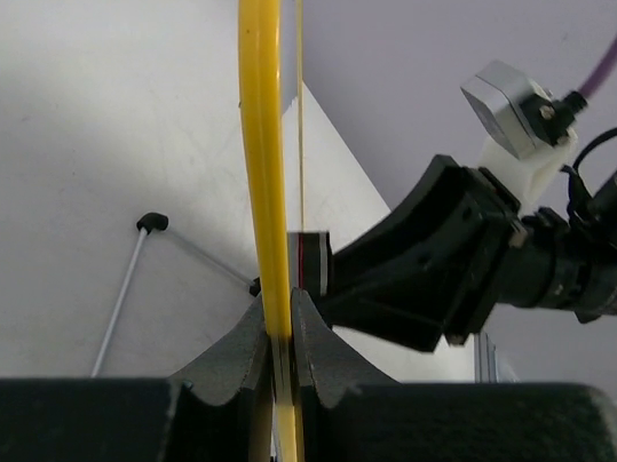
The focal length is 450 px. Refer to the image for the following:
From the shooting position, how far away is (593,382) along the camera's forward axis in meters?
0.847

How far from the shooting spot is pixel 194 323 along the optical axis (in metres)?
0.304

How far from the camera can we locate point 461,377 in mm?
666

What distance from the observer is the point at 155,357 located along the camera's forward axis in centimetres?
26.7

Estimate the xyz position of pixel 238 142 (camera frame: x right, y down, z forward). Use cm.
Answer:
(-7.4, -9.3, 47.5)

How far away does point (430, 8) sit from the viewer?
0.687 metres

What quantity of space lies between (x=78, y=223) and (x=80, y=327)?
0.221 feet

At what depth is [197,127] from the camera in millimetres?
425

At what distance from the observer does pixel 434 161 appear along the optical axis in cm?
29.2

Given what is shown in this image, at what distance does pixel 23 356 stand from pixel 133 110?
221 millimetres

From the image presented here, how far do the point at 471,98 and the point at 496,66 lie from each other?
0.020 metres

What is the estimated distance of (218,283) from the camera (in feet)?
1.127

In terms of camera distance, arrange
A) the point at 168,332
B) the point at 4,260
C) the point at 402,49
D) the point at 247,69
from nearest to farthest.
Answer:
the point at 247,69 < the point at 4,260 < the point at 168,332 < the point at 402,49

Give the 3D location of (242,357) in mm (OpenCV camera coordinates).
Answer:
(-13, 25, 88)

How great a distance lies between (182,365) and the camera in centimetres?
28.0

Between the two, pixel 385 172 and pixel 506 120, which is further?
pixel 385 172

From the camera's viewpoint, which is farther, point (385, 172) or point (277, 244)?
point (385, 172)

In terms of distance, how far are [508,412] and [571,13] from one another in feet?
2.520

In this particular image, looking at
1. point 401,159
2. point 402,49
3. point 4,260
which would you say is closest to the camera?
point 4,260

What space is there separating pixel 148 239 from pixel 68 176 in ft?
0.212

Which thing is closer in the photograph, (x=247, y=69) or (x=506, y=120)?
(x=247, y=69)

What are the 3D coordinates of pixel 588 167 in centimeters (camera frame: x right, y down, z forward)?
(42.4, -9.6, 69.8)

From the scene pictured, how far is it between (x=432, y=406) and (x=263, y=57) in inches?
2.15
